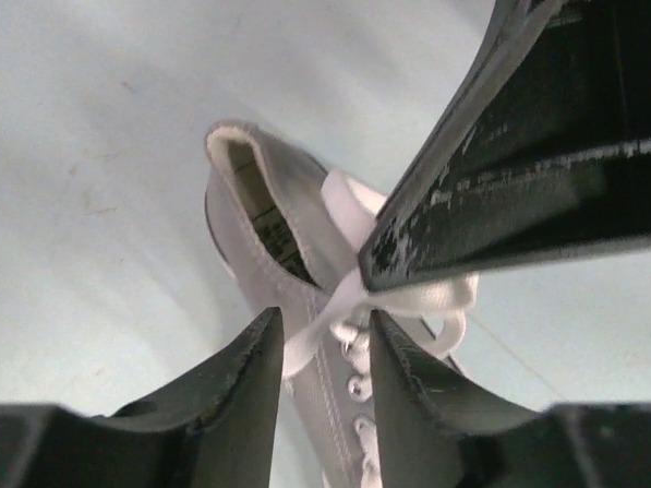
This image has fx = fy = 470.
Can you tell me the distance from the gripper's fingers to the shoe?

approx. 5.4 cm

